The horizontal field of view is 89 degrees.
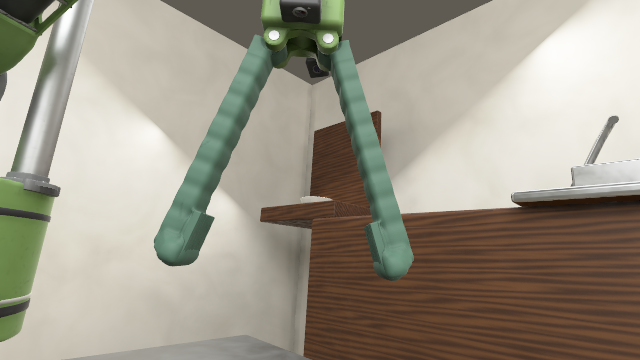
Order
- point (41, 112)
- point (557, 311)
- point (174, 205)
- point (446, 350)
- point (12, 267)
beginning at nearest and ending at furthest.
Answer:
point (174, 205) < point (12, 267) < point (41, 112) < point (557, 311) < point (446, 350)

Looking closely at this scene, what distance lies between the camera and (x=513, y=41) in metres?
2.012

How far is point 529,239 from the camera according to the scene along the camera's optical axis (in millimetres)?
1071

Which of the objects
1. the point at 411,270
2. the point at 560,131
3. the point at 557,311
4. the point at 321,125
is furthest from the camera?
the point at 321,125

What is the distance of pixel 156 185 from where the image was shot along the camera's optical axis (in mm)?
2174

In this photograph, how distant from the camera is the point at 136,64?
2.177m

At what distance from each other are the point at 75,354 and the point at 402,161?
2.316 metres

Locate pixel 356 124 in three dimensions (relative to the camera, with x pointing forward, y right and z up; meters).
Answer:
(0.259, 0.029, 0.044)

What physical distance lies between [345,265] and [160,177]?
4.649 feet

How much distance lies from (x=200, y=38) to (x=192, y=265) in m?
1.724

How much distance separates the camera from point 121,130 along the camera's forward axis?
6.774 ft

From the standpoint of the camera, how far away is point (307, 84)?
10.926 ft

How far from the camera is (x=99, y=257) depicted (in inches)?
74.86

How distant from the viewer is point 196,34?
2.516 meters

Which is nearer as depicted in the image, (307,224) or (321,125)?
(307,224)

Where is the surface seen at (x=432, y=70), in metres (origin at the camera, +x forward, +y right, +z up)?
(2.383, 0.825, 0.803)

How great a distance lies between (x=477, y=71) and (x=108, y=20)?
2.417 m

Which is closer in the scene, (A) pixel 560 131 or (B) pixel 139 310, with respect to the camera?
(A) pixel 560 131

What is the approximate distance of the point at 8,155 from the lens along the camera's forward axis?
5.508 ft

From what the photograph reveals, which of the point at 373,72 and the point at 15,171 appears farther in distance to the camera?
the point at 373,72

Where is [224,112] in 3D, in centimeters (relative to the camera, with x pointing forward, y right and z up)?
(26.1, -7.7, 5.4)

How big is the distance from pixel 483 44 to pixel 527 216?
1.517 metres

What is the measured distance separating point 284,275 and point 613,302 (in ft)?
7.501
